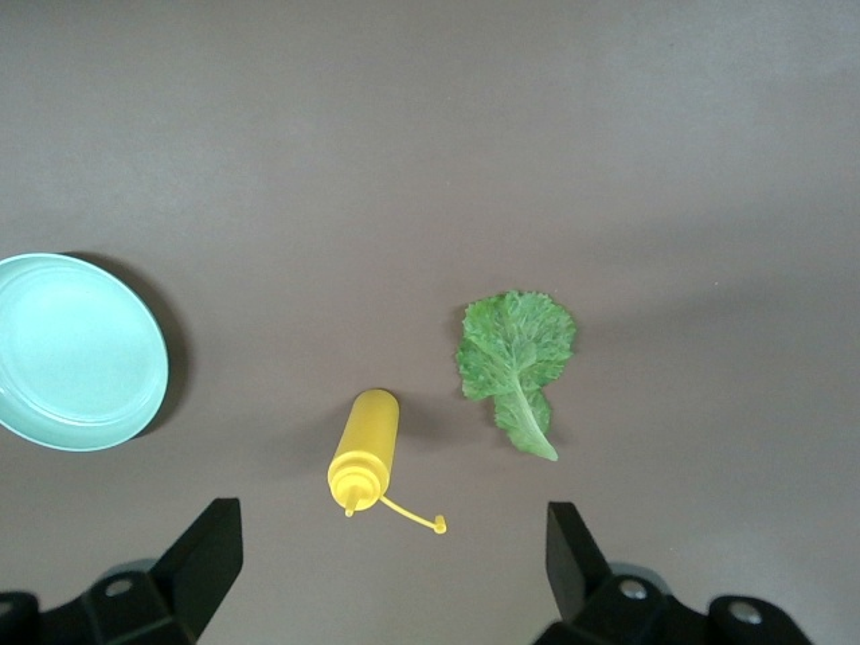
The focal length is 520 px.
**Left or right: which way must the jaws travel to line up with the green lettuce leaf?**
right

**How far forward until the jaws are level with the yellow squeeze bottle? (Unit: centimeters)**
about 21.6 cm

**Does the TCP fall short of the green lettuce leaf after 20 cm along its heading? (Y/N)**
Y

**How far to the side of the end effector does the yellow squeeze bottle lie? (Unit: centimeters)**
4.2 cm left

